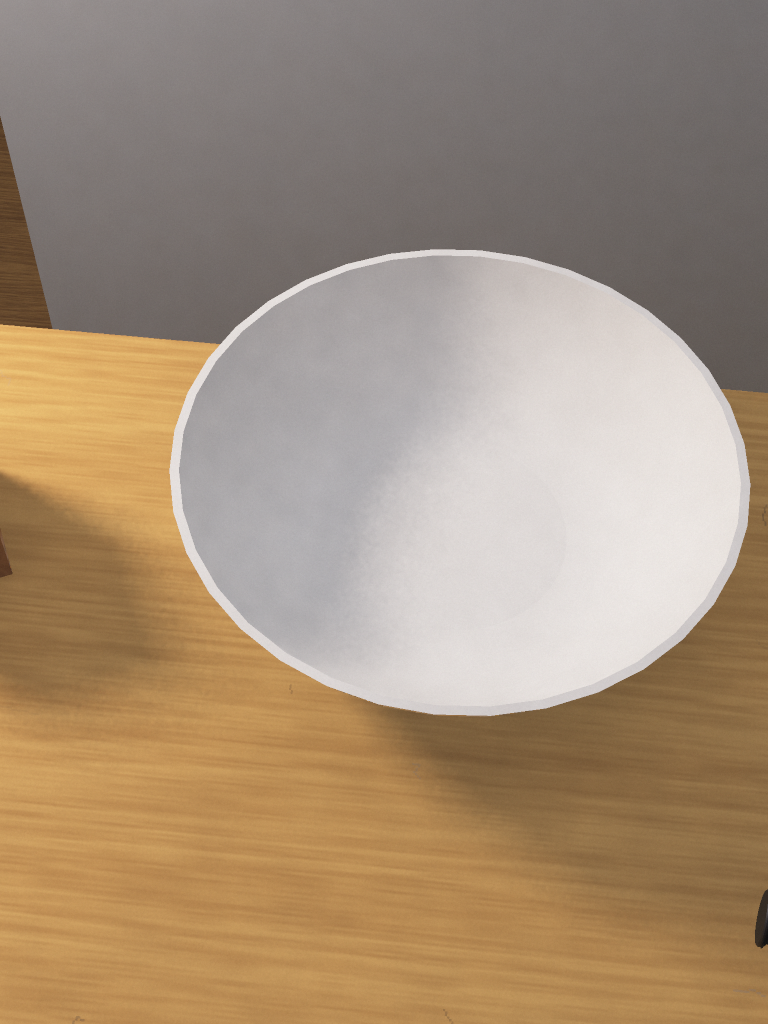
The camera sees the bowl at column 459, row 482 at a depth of 533 mm.
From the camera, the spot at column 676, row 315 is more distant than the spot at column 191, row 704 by 558 mm.
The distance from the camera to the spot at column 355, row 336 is 542 mm.
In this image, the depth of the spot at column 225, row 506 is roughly 500 mm.
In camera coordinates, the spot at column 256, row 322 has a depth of 518 mm.
